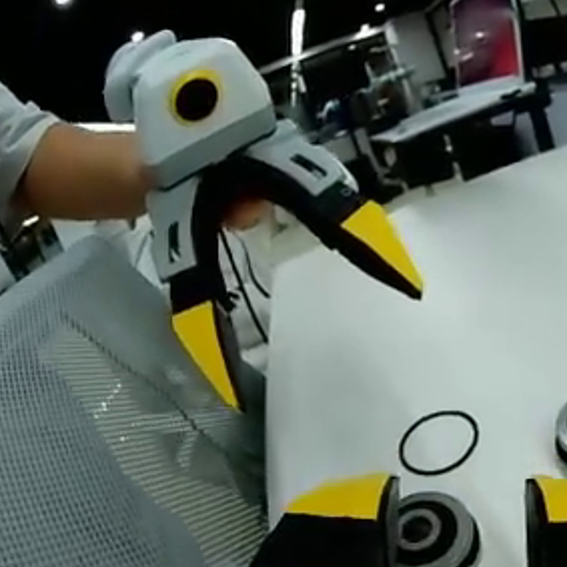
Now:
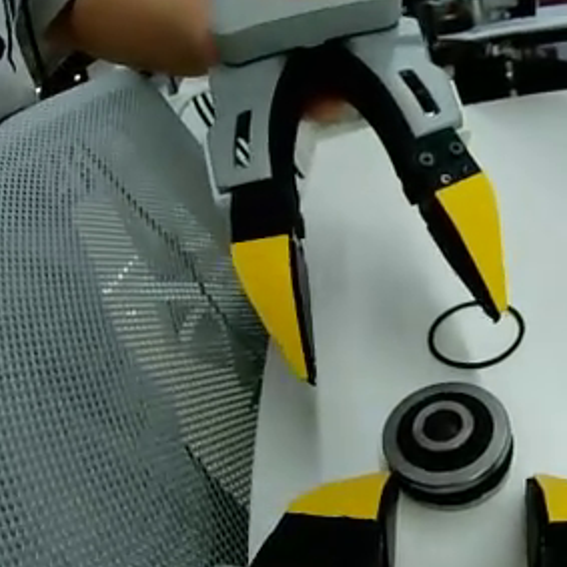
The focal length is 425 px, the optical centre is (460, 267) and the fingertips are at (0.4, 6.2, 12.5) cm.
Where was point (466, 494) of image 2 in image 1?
out of view
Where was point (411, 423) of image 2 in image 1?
[392, 529]
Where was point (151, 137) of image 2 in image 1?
[121, 294]
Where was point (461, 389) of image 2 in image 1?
[429, 497]
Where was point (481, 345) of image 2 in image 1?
[443, 453]
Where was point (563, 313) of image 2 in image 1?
[510, 409]
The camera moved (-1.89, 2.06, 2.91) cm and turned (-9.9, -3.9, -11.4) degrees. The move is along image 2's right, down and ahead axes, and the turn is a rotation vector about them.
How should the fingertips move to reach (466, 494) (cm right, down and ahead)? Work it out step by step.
In image 1: out of view, so can't triangulate
Estimated depth ≈ 11.4 cm
Right of the camera ≈ 0.2 cm
Down from the camera ≈ 6.8 cm
Offset = (right, down, depth) - fingertips = (0.2, 6.8, 11.4) - (0.4, 6.2, 12.5) = (-0.2, 0.6, -1.1) cm
If I closed now, would that point be between the fingertips? yes
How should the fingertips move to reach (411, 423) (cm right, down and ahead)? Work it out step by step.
In image 1: (392, 529)
Lens distortion: too large to triangulate
Estimated depth ≈ 13.1 cm
Right of the camera ≈ -1.6 cm
Down from the camera ≈ 5.1 cm
Offset = (right, down, depth) - fingertips = (-1.6, 5.1, 13.1) - (0.4, 6.2, 12.5) = (-2.0, -1.1, 0.6) cm
If I closed now, would that point be between the fingertips? maybe
